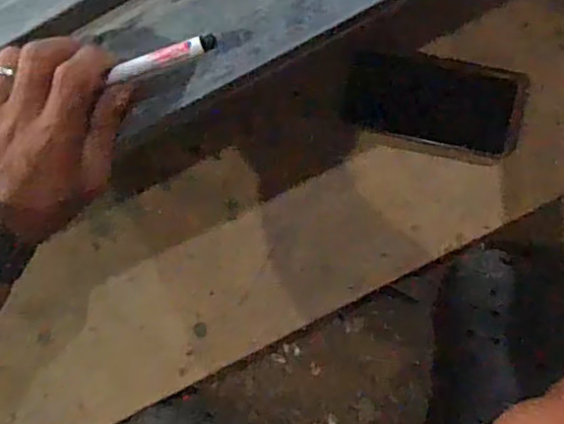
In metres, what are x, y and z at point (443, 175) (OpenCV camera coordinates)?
(0.156, -0.036, 0.595)

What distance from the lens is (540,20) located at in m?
0.55

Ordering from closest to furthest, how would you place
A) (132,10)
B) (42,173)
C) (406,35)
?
1. (42,173)
2. (132,10)
3. (406,35)

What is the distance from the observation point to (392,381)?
681mm

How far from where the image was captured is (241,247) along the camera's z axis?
620 mm

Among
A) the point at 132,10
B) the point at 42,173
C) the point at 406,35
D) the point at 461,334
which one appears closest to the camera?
the point at 42,173

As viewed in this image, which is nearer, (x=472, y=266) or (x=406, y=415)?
(x=472, y=266)

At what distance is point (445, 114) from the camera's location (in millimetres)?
585

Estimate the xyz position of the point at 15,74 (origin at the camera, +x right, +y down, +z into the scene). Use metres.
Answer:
(-0.154, -0.080, 0.370)

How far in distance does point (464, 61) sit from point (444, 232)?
0.16 metres

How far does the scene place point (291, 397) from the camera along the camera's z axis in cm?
68.7

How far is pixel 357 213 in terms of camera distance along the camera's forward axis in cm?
60.9

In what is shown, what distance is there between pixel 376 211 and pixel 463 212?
83 millimetres

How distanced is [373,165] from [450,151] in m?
0.07

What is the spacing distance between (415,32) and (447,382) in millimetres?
360

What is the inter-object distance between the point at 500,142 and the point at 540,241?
0.355 feet

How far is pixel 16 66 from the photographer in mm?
370

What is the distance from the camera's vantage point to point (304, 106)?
0.59 metres

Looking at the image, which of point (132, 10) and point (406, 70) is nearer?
point (132, 10)

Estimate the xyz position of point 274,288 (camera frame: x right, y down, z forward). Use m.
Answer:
(-0.007, 0.075, 0.629)

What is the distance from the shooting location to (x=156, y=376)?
0.65 meters

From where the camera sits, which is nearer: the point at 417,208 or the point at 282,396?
the point at 417,208

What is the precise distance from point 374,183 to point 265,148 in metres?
0.11
